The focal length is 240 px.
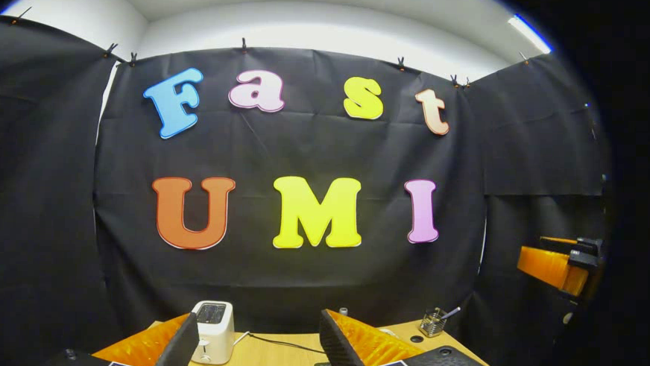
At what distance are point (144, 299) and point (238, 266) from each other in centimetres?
37.8

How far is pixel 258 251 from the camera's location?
24.78 inches

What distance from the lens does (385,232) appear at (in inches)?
28.47

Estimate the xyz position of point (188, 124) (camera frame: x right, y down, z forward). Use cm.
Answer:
(-39.2, -21.6, 61.0)

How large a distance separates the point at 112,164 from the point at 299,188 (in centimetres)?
60.9

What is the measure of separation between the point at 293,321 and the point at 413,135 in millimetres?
807

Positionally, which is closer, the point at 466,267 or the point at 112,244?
the point at 112,244

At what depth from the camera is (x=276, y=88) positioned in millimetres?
677

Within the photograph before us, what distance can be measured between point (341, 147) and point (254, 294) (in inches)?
22.27

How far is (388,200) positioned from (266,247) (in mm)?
407

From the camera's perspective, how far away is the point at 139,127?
562 mm

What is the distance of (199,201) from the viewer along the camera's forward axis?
600 mm

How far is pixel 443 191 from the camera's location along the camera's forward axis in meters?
0.80

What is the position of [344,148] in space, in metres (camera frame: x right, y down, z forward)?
(0.060, -0.117, 0.716)

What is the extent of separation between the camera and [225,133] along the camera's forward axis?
0.63 m

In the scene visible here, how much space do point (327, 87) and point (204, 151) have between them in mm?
441

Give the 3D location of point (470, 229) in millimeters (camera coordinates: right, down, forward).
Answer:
(603, 176, 822)

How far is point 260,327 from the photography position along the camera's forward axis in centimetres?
61.3

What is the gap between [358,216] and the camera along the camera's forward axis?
2.320 feet
